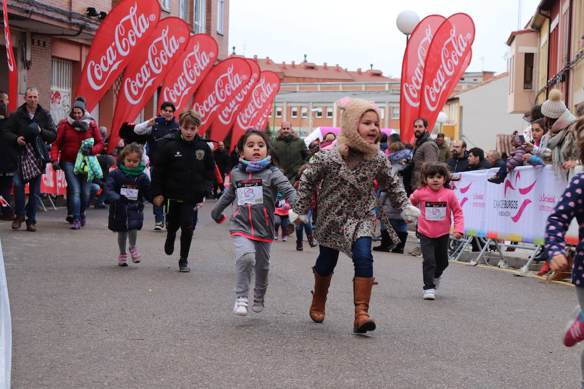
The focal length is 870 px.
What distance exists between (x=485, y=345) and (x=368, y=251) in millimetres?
1078

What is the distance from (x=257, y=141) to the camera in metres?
7.32

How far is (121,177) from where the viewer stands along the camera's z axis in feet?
32.5

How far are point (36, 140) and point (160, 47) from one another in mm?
6350

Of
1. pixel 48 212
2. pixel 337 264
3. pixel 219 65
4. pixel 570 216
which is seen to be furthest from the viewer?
pixel 219 65

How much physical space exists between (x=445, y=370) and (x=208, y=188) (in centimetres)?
490

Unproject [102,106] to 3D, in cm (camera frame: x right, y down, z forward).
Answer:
(-582, -271, 2688)

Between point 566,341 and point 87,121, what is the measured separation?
1089 centimetres

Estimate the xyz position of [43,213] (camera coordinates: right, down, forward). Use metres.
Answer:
(-4.67, 0.36, 16.39)

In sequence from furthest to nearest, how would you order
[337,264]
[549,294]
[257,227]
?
[337,264]
[549,294]
[257,227]

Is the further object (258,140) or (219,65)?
(219,65)

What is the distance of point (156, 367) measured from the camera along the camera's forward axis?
5.27 meters

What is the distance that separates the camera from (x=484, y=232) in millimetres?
12609

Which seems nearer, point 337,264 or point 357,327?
point 357,327

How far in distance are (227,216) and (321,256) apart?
12.5 m

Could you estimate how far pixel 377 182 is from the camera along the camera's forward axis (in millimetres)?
7352

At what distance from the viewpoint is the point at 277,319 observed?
23.0 ft

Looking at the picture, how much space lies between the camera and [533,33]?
4362cm

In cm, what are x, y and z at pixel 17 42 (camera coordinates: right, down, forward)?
(-662, -367, 2103)

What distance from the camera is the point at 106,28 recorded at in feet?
54.3

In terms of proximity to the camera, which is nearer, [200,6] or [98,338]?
[98,338]

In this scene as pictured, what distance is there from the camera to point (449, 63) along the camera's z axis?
16719 millimetres

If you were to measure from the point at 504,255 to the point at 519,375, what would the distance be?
7.36 metres
